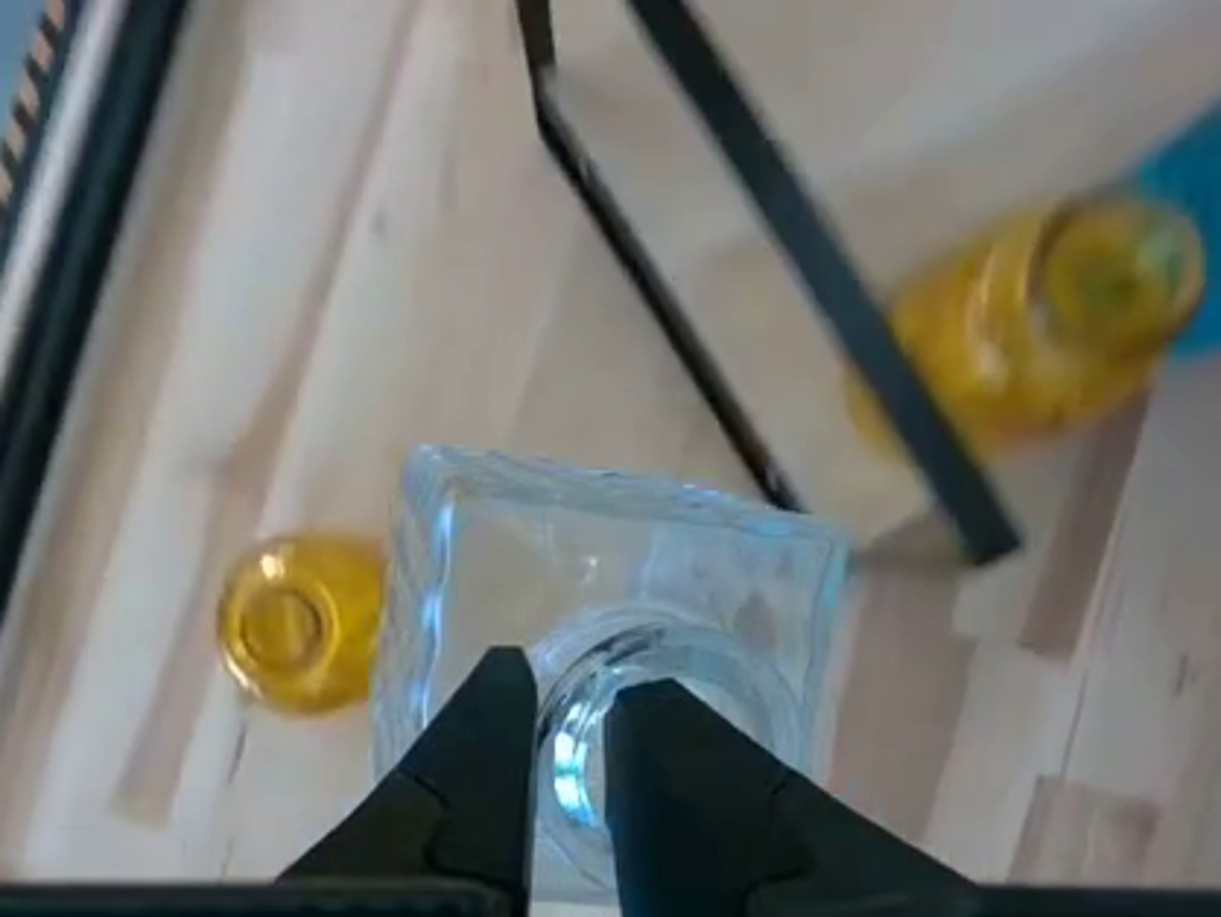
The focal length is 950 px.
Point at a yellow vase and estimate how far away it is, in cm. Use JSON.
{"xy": [1041, 319], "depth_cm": 20.9}
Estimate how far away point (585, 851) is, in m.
0.097
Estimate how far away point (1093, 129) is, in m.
0.310
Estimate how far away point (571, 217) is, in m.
0.375
